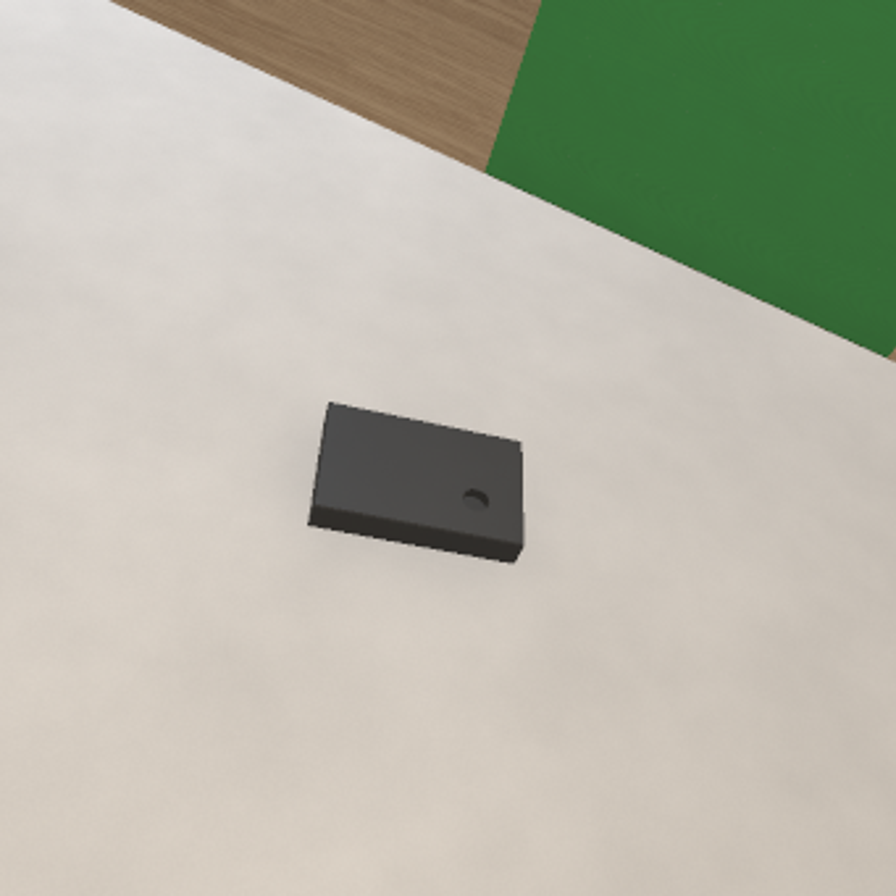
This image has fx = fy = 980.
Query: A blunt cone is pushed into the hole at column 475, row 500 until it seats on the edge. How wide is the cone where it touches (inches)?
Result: 0.3
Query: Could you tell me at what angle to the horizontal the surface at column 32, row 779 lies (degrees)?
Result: 0
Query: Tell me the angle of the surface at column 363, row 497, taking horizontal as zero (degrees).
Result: 1
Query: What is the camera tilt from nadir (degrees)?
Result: 44
